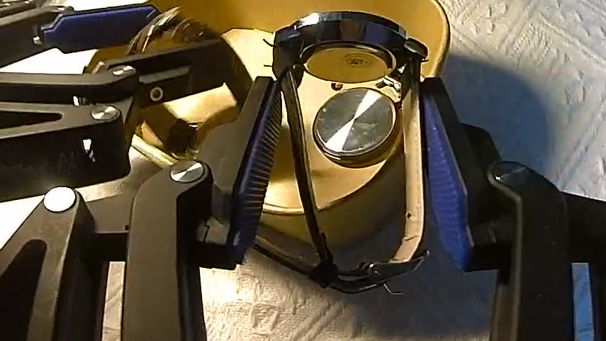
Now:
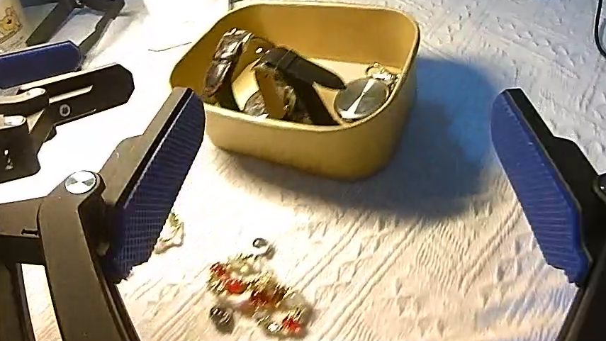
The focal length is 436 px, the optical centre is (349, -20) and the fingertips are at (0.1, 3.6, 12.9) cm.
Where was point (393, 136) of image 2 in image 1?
[397, 186]
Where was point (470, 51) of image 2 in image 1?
[519, 50]
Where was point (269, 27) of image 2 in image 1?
out of view
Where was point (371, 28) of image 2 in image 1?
[381, 6]
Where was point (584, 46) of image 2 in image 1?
out of view
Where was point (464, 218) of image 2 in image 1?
[480, 338]
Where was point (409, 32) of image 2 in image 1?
[434, 16]
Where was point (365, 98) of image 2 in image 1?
[359, 123]
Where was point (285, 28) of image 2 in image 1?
out of view
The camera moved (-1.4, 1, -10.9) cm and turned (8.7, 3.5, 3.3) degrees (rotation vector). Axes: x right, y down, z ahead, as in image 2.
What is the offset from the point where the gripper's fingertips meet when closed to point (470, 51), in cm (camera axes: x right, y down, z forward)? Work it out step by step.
In image 1: (519, 50)
Lens distortion: small
Corrected for the turn = (519, 50) rotated by (-8.7, -3.5, -3.3) degrees = (500, 108)
Shift in y = 108 - 51 = 57 px
Pixels from centre = 108 - (-20) = 128 px
Depth = (focal length × move down - pixels from centre × move ahead) / shift = (436 × 1 - 128 × (-10.9)) / 57 = (436 - (-1395.2)) / 57 = 1831.2 / 57 = 32.1 cm
Right of the camera ≈ 9.2 cm
Down from the camera ≈ 5.5 cm
Offset = (right, down, depth) - fingertips = (9.2, 5.5, 32.1) - (0.1, 3.6, 12.9) = (9.1, 1.9, 19.2) cm
Is that point where the fingertips would close? no
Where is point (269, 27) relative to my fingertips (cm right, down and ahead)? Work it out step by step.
In image 1: out of view, so can't triangulate
Depth by eye ≈ 35.1 cm
Right of the camera = (x - centre x) × depth / focal length = (269 - 349) × 35.1 / 436 = -6.4 cm
Down from the camera = (y - centre y) × depth / focal length = (27 - (-20)) × 35.1 / 436 = 3.8 cm
Offset = (right, down, depth) - fingertips = (-6.4, 3.8, 35.1) - (0.1, 3.6, 12.9) = (-6.5, 0.2, 22.2) cm
Is that point where the fingertips would close? no
